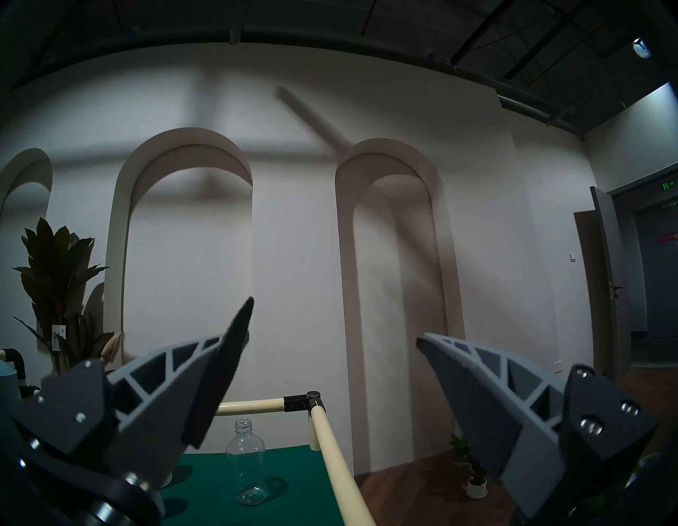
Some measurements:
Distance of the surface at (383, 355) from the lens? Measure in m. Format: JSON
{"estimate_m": 1.7}
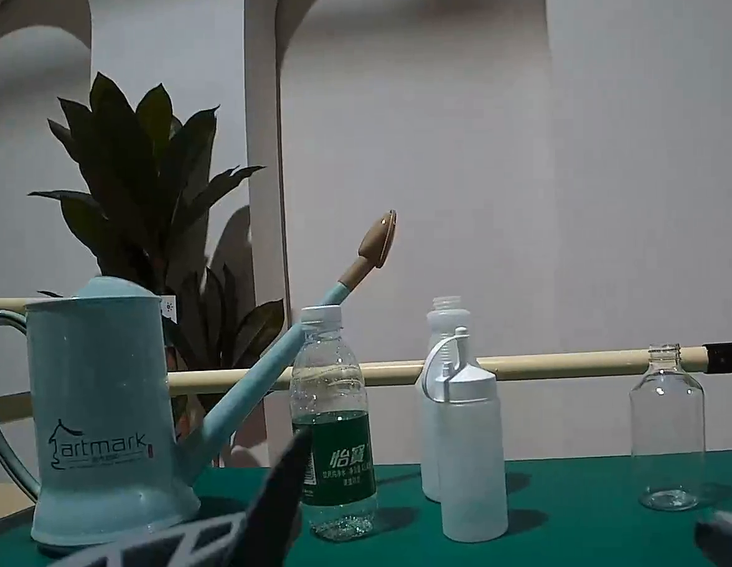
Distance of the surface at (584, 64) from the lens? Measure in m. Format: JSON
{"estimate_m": 1.4}
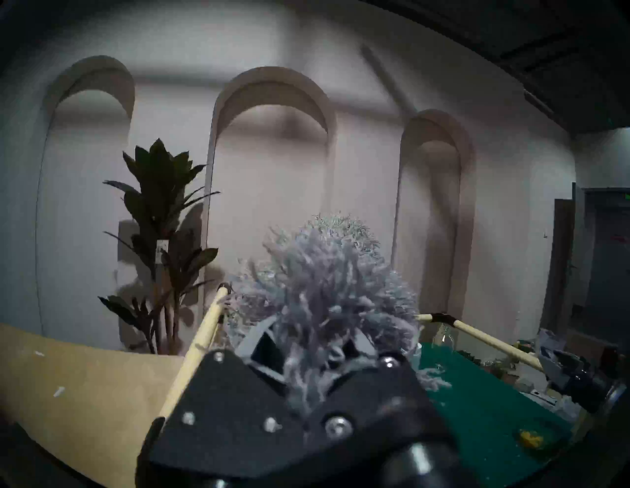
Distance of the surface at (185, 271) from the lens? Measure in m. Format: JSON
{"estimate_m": 1.3}
